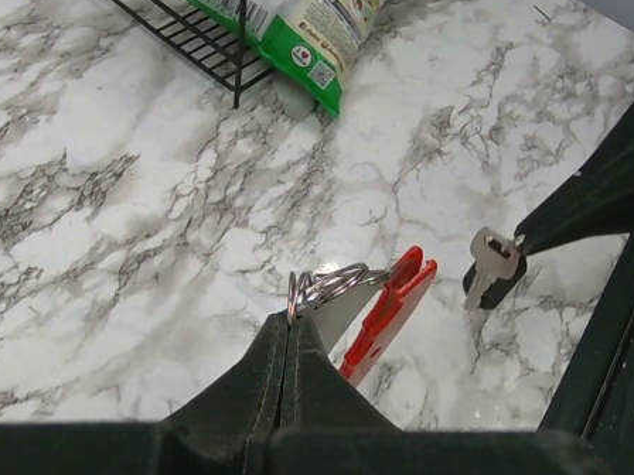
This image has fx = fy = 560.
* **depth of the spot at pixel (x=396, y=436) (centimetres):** 3
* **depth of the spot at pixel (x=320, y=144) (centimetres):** 50
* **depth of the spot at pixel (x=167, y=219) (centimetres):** 43
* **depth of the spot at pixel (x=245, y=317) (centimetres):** 40
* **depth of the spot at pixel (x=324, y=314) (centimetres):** 17
